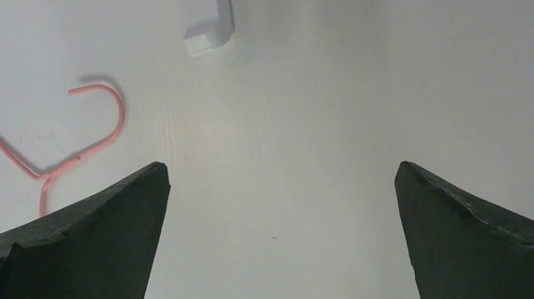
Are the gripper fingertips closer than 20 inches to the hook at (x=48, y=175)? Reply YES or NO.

YES

